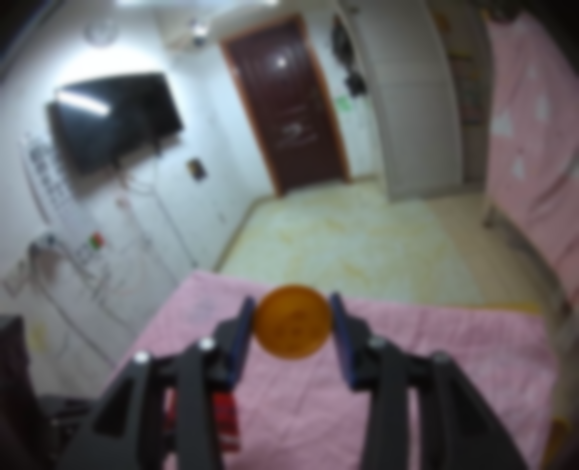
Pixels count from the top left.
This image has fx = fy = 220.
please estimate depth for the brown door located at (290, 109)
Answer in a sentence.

From the look of it, the brown door located at (290, 109) is 200cm from the camera.

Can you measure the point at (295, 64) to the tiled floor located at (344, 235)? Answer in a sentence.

As the crow flies, the point at (295, 64) to the tiled floor located at (344, 235) is 179cm.

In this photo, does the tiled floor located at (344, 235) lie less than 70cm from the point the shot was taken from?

No.

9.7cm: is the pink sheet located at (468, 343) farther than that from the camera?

Yes.

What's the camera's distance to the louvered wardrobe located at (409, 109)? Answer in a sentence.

In this image, the depth of the louvered wardrobe located at (409, 109) is roughly 130cm.

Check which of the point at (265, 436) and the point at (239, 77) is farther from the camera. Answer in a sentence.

Looking at the point at (265, 436) and the point at (239, 77), the one further back is the point at (239, 77).

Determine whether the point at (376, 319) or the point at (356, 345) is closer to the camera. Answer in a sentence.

Of the point at (376, 319) and the point at (356, 345), the lower depth value goes to the point at (356, 345).

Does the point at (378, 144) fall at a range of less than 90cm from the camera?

No.

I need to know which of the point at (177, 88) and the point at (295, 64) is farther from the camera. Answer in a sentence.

Looking at the point at (177, 88) and the point at (295, 64), the one further back is the point at (295, 64).

